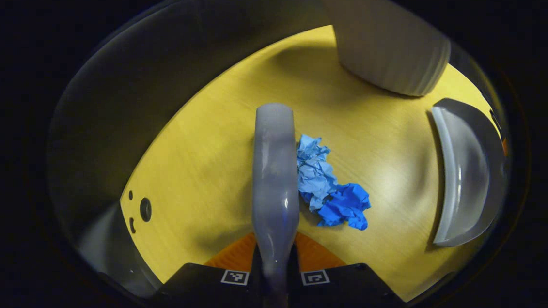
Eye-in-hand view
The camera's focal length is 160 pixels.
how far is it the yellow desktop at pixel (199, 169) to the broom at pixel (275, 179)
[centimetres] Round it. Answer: 12 centimetres
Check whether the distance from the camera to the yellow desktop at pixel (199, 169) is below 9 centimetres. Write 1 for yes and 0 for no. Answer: 0
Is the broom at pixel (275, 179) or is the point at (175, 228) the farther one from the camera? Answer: the point at (175, 228)
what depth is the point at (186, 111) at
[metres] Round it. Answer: 0.24 metres
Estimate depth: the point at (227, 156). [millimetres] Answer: 177 millimetres
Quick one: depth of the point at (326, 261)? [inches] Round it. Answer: 3 inches
